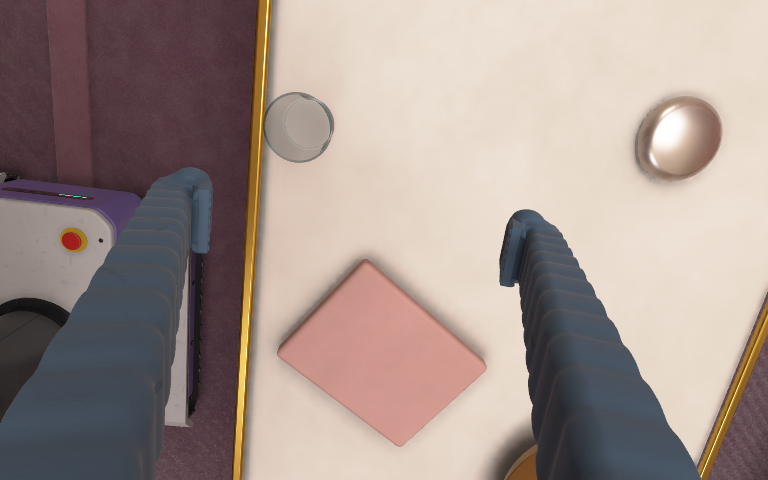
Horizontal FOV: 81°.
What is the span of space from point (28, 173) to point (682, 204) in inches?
51.32

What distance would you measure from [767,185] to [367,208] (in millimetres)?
585

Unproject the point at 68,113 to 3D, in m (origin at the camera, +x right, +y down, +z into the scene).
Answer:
(-0.691, -0.277, 0.986)

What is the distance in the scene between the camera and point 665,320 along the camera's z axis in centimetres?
71.4

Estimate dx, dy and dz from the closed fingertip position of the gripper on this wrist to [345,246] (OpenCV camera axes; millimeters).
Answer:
(-41, 20, 351)

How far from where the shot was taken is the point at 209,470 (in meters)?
1.28

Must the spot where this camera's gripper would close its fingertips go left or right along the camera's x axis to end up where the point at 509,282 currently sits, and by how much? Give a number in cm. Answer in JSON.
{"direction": "right", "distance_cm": 9.1}

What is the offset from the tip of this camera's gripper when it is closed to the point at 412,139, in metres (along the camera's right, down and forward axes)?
(0.054, -0.126, 0.312)

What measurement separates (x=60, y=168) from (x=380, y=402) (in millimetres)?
896

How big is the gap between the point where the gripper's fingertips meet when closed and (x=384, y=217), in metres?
0.34

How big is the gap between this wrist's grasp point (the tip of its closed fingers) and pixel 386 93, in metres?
0.35

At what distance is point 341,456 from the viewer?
0.76 m

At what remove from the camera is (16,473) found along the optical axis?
6.2cm

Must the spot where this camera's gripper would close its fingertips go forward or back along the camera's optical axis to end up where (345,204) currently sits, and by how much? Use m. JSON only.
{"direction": "forward", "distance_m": 0.333}

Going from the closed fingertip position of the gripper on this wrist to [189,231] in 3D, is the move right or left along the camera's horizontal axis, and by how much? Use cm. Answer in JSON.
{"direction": "left", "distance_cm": 9.1}

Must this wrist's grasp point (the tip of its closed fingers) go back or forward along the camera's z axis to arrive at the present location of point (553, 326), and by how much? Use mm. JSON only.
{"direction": "back", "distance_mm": 161}

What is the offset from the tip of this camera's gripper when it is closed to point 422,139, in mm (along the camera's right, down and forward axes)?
(68, -126, 313)

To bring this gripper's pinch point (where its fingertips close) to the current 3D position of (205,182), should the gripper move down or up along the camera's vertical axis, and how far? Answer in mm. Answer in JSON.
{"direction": "up", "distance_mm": 23}

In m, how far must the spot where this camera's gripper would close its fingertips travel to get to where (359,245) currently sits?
0.35

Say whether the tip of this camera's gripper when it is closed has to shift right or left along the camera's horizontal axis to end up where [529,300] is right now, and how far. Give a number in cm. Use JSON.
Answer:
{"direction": "right", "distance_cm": 8.0}
